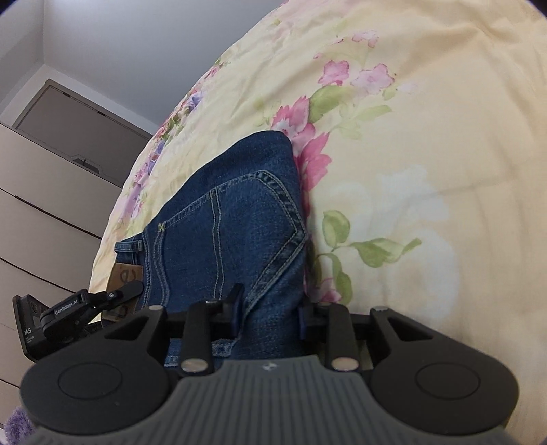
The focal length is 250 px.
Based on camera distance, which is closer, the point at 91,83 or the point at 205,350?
the point at 205,350

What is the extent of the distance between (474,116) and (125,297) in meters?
0.318

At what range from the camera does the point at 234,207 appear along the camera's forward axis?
0.160 m

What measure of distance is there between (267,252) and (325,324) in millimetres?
49

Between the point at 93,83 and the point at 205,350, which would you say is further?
the point at 93,83

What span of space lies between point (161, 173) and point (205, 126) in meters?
0.125

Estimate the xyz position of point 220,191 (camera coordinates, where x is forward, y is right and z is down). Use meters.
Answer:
(0.182, -0.036, -0.028)

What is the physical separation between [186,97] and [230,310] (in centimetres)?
81.4

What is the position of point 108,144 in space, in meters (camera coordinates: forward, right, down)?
(2.154, -1.666, -0.885)

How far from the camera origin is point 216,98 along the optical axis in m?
0.395

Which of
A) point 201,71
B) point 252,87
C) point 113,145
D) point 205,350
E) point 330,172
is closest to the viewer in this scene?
point 205,350

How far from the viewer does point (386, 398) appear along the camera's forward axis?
43mm

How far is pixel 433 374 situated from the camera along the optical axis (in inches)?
1.82

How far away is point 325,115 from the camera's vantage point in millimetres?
166

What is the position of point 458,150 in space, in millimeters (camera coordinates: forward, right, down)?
(88, 85, -36)

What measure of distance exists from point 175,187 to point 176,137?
0.190 metres

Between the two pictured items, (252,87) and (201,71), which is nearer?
(252,87)

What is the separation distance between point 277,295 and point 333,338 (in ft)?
0.146

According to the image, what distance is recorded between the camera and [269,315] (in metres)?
0.108

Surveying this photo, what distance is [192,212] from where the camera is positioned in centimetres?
19.4

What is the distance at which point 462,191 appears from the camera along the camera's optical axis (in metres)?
0.083

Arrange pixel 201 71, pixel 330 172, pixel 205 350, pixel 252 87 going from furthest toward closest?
pixel 201 71 → pixel 252 87 → pixel 330 172 → pixel 205 350

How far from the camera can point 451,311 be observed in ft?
0.239
